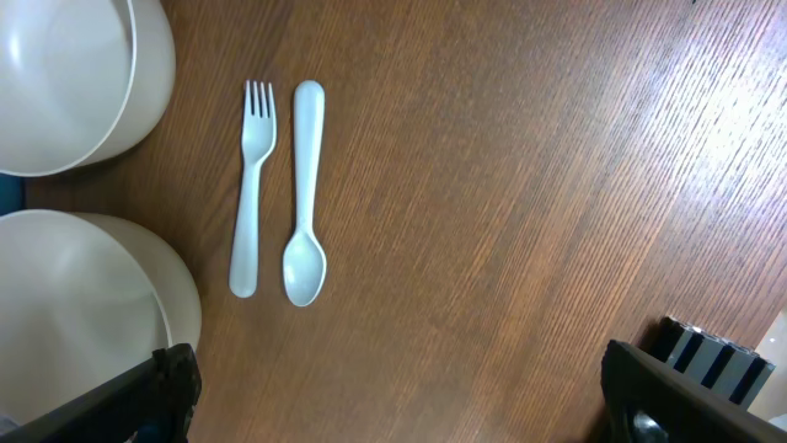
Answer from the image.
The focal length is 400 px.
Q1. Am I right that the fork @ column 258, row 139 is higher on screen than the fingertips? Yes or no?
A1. yes

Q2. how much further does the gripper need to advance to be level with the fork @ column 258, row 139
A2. 0.215 m

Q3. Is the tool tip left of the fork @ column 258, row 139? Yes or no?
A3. no

